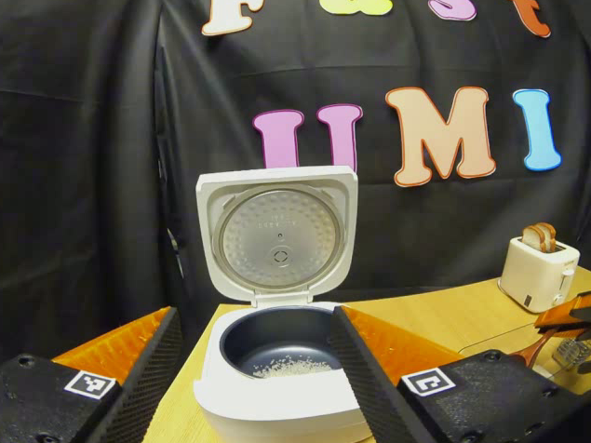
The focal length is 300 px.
Input: Ignore everything else; how wide is the lid at (275, 211)?
Output: approx. 23 centimeters
